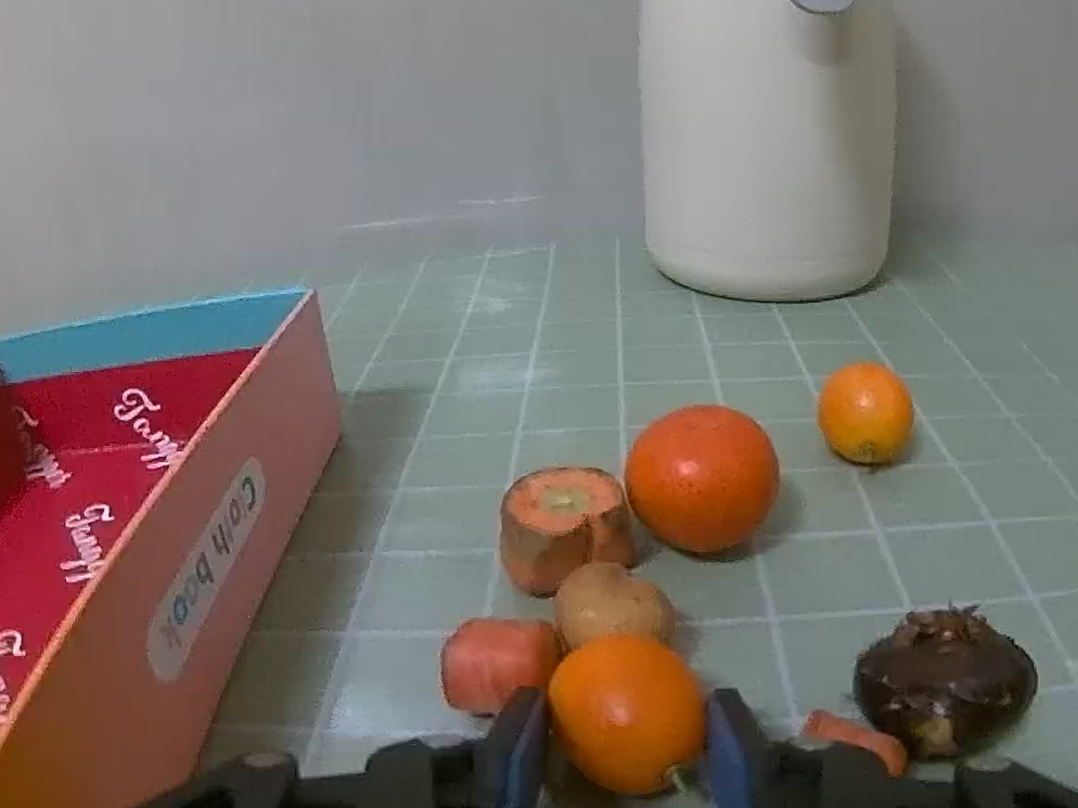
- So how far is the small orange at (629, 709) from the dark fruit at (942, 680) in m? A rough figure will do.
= 0.06
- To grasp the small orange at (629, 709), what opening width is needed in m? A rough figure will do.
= 0.03
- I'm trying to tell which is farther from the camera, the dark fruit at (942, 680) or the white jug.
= white jug
